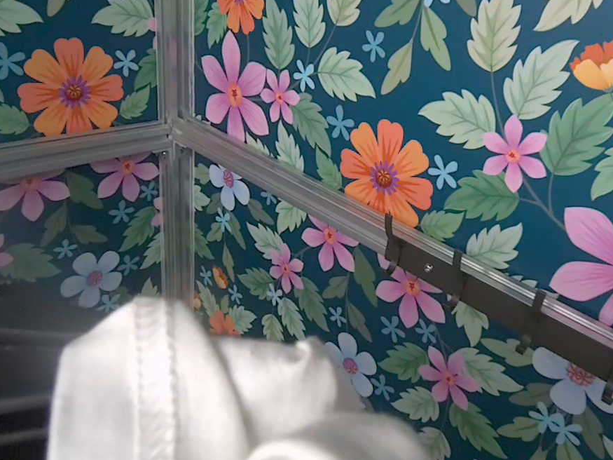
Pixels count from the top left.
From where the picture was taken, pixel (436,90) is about 43.8 cm away.
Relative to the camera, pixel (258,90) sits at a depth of 60.2 cm.
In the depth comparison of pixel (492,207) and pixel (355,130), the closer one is pixel (492,207).
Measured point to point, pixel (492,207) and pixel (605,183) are 10.1 cm apart.
